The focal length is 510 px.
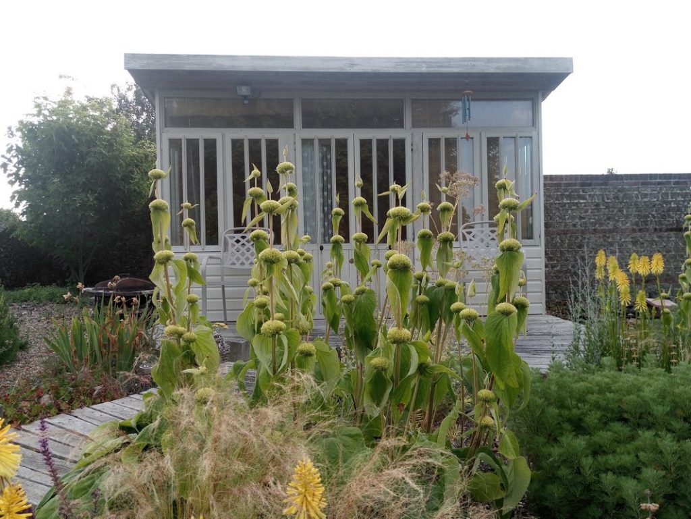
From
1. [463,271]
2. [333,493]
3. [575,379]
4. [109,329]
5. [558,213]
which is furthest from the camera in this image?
[558,213]

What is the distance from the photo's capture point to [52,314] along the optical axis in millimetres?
6992

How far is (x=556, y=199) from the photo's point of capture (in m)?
7.77

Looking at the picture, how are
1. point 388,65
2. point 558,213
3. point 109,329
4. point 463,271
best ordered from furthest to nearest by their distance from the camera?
1. point 558,213
2. point 388,65
3. point 109,329
4. point 463,271

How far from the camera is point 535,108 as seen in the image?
5887mm

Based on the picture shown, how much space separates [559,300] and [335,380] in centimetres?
717

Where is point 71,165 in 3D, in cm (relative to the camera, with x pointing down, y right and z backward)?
(-173, -506, -938)

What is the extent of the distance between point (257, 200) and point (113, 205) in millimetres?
9169

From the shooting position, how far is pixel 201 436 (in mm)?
1091

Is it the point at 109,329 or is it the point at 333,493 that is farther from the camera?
the point at 109,329

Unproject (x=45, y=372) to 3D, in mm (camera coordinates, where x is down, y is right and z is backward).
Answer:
(786, -2080, -3529)

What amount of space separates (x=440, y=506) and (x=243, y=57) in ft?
16.5

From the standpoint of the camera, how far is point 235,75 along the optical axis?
17.6 feet

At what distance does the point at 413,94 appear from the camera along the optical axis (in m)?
5.89

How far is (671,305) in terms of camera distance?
14.9 ft

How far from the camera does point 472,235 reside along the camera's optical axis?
18.5 ft

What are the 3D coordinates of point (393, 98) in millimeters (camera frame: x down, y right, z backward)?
(-1864, 550, -5883)

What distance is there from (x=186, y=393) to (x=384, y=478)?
1.49 feet

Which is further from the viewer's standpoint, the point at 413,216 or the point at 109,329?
the point at 109,329

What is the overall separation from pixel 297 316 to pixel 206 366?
30 cm

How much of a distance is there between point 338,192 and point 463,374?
453cm

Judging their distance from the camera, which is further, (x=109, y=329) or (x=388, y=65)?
(x=388, y=65)

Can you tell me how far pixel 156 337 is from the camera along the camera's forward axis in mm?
3625
